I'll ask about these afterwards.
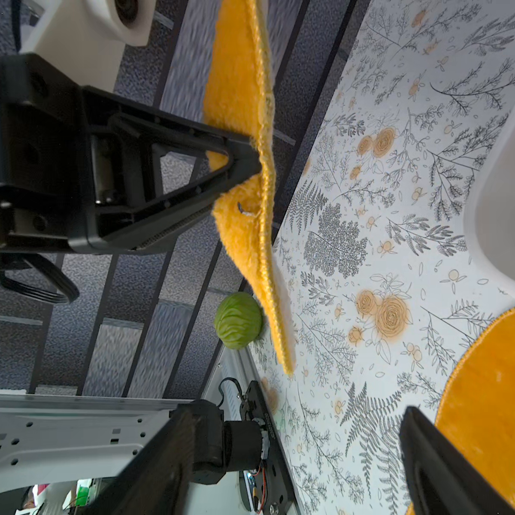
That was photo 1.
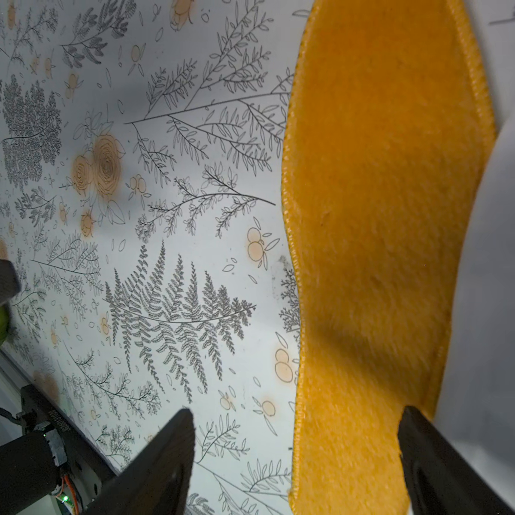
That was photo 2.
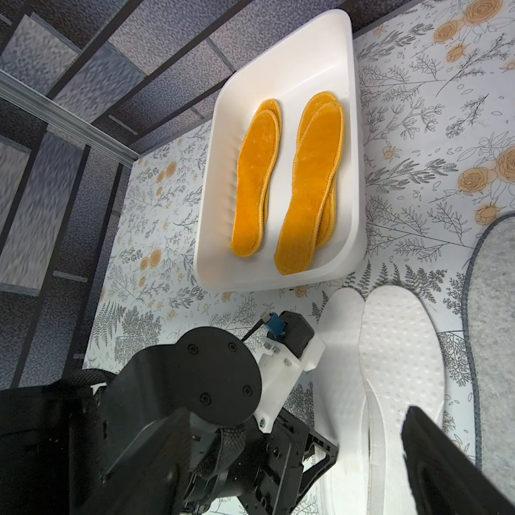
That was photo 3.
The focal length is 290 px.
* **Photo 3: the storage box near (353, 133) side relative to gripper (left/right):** right
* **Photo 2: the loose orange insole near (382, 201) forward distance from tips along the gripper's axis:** 1.8 inches
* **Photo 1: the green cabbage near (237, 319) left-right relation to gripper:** left
